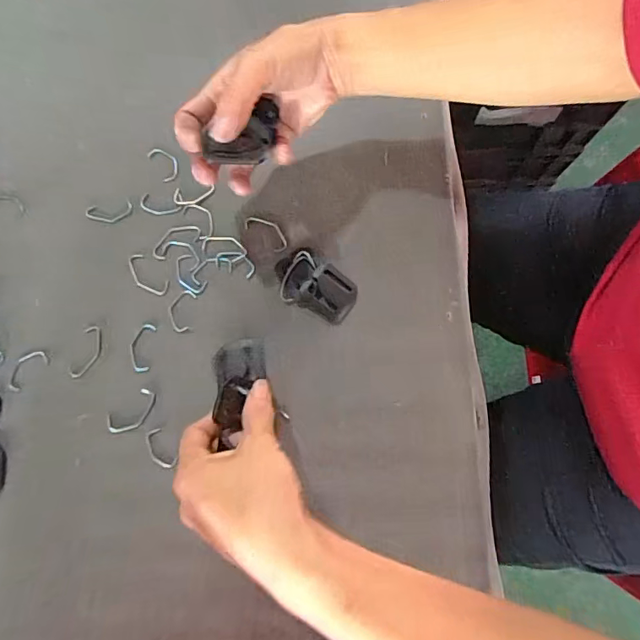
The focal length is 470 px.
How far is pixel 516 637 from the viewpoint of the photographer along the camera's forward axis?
230 mm

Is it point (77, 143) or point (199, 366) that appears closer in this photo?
point (199, 366)

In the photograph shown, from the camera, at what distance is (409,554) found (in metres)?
0.339

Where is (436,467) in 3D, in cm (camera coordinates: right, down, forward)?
(8.8, 10.6, 35.4)

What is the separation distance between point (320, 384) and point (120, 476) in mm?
153

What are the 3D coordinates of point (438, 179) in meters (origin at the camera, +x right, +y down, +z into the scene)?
(0.102, -0.120, 0.377)

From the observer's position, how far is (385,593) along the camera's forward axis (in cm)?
24.1

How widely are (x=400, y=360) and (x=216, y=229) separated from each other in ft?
0.600

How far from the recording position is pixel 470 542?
0.337 metres

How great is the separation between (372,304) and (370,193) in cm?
9.4

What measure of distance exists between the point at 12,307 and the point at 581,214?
52.0 cm

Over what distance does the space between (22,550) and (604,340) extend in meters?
0.454

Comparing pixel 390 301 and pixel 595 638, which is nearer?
pixel 595 638

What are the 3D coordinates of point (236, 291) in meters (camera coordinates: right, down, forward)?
(-0.062, -0.025, 0.385)

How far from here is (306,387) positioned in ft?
1.200

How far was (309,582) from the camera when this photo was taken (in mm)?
246

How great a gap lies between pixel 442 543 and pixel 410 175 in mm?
279

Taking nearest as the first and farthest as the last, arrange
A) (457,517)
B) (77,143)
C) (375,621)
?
(375,621) → (457,517) → (77,143)

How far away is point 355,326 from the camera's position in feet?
1.240

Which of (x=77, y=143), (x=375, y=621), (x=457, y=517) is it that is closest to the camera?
(x=375, y=621)

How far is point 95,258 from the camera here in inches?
15.81

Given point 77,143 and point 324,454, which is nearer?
point 324,454

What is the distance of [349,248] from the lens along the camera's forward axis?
388 millimetres
